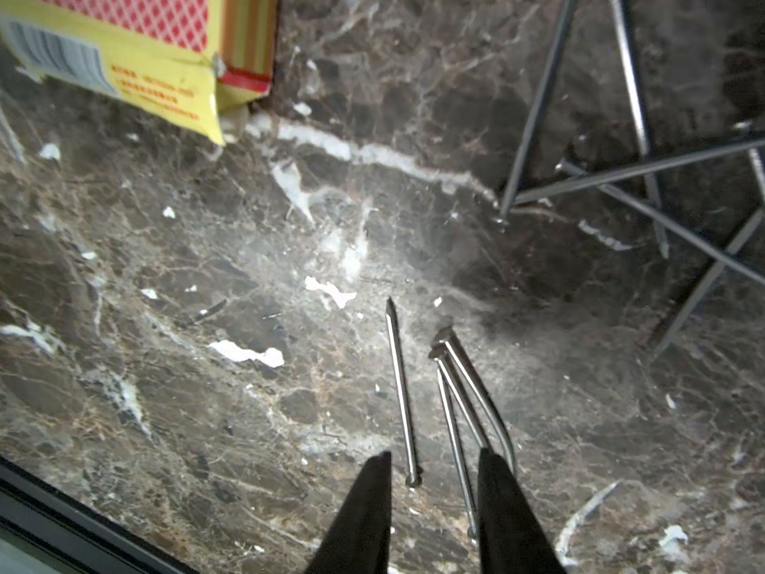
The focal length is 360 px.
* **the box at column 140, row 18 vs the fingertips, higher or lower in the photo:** higher
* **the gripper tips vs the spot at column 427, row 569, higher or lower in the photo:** higher
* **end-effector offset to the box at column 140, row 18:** 7.2 cm to the left; 9.9 cm up; 4.0 cm forward
